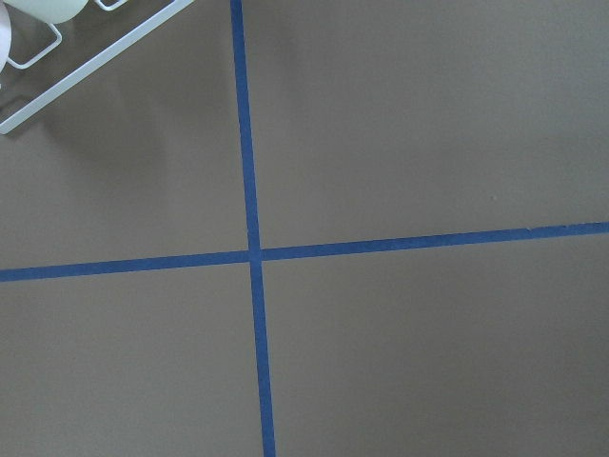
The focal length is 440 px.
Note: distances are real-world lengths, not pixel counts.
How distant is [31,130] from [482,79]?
0.38 m

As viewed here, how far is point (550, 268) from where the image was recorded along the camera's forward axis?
0.37 metres

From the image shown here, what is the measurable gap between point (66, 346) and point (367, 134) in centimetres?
30.3

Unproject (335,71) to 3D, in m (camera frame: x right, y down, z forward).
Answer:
(0.025, -0.133, 0.369)

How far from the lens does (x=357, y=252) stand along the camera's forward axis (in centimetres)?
36.8

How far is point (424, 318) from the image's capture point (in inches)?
14.49

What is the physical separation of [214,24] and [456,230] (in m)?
0.26

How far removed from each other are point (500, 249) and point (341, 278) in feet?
0.45

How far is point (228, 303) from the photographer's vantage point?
1.196ft

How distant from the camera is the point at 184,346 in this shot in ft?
1.19

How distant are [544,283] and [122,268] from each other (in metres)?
0.35

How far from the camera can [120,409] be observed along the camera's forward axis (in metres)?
0.36

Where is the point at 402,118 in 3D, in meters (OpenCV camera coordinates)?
(0.081, -0.094, 0.370)

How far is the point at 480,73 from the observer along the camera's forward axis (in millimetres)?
371

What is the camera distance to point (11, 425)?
14.14 inches

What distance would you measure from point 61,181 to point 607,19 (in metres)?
0.48

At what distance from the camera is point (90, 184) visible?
1.191ft

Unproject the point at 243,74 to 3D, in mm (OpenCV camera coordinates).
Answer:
(-51, -130, 367)
